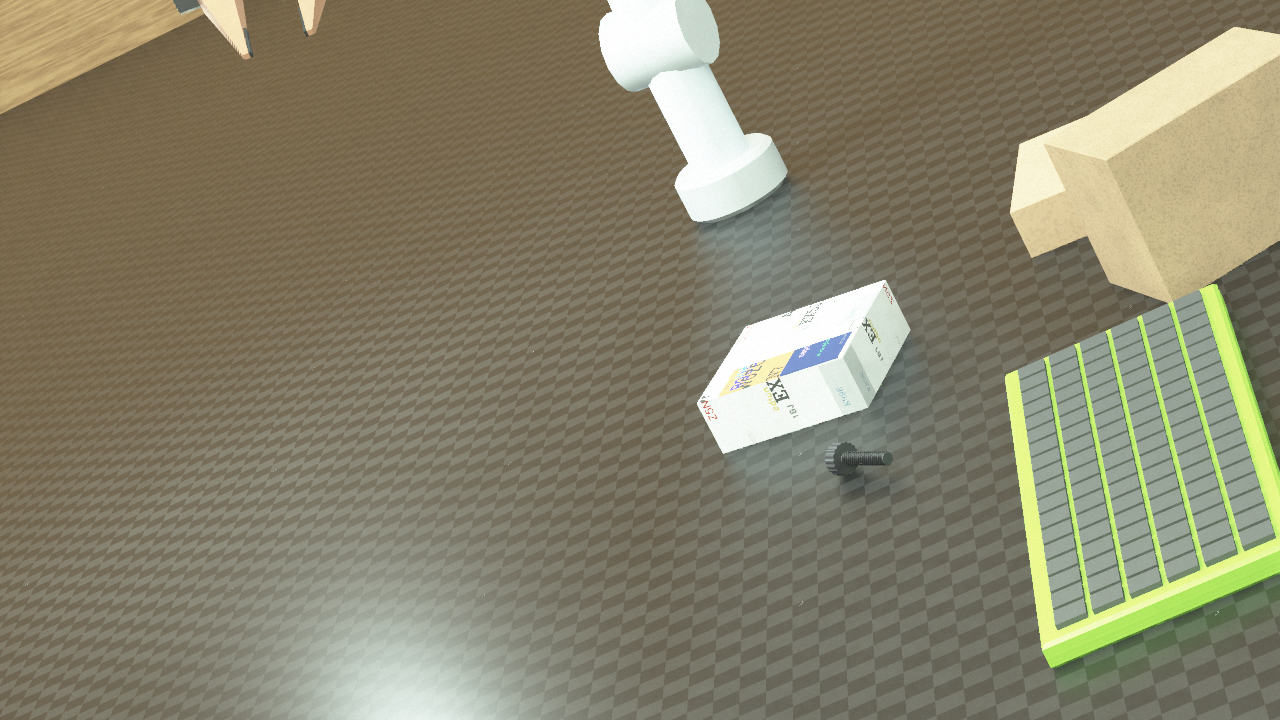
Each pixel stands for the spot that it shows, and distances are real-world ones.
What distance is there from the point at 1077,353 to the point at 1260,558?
347 mm

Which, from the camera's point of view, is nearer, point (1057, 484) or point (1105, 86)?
point (1057, 484)

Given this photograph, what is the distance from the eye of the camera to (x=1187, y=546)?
161.3 centimetres

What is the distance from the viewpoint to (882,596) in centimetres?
177.3

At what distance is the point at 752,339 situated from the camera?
83.49 inches

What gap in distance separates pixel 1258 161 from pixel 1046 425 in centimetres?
23.0

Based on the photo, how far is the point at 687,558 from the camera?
6.401 ft

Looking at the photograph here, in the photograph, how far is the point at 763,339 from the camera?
6.924ft

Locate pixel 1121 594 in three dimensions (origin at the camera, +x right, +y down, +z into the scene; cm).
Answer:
(22.7, 11.0, 160.0)

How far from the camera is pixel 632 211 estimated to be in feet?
8.725

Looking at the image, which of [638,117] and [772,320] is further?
[638,117]

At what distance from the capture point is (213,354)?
288.1cm

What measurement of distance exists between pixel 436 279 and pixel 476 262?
3.7 centimetres

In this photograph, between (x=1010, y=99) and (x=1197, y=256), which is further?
(x=1010, y=99)

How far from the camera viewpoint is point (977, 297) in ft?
6.926

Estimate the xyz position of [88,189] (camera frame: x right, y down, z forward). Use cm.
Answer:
(-61.6, -19.0, 380.0)

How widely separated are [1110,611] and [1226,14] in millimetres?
889

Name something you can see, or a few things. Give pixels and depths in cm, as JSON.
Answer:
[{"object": "keyboard", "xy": [1142, 476], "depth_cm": 171.7}]
